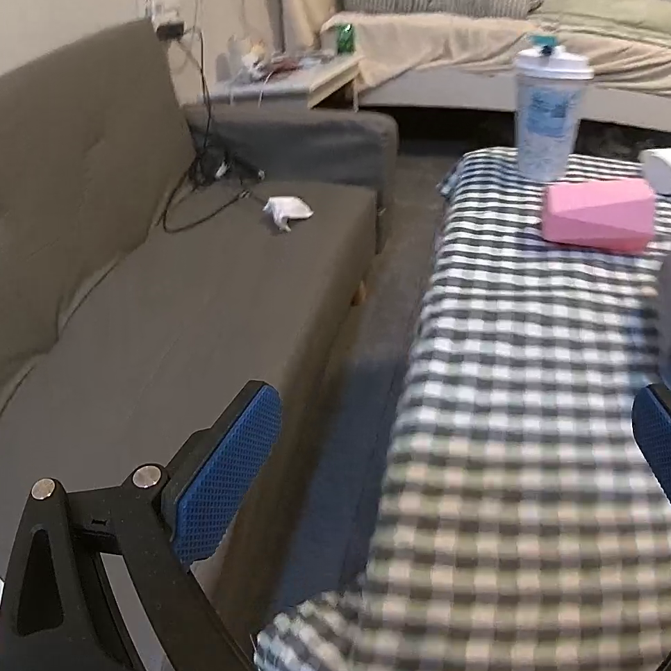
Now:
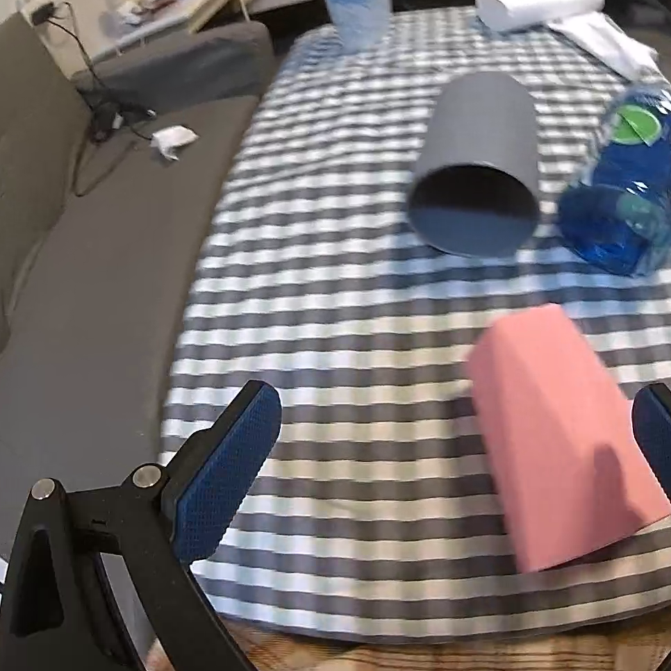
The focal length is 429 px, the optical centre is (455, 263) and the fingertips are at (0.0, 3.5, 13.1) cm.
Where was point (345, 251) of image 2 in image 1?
[588, 382]
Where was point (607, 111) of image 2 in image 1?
out of view
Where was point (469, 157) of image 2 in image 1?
out of view
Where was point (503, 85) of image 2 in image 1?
out of view
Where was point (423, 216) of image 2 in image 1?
out of view
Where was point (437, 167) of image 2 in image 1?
out of view
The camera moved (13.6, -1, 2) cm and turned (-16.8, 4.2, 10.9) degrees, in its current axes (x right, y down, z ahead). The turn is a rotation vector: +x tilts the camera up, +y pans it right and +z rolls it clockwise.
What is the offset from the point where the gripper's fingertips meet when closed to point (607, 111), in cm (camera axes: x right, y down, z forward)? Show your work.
Match in image 1: out of view, so can't triangulate
Estimated depth ≈ 23.6 cm
Right of the camera ≈ 9.2 cm
Down from the camera ≈ -9.2 cm
From the fingertips = (right, down, depth) - fingertips = (9.2, -9.2, 23.6) - (0.0, 3.5, 13.1) = (9.2, -12.7, 10.5) cm
If I closed now, would that point be between the fingertips? no
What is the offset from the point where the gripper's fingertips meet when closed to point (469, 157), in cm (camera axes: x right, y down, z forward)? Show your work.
Match in image 1: out of view, so can't triangulate
Estimated depth ≈ 19.3 cm
Right of the camera = (x - centre x) * depth / focal length = (469 - 455) * 19.3 / 429 = 0.6 cm
Down from the camera = (y - centre y) * depth / focal length = (157 - 263) * 19.3 / 429 = -4.8 cm
From the fingertips = (right, down, depth) - fingertips = (0.6, -4.8, 19.3) - (0.0, 3.5, 13.1) = (0.6, -8.3, 6.2) cm
If I closed now, would that point be between the fingertips? no
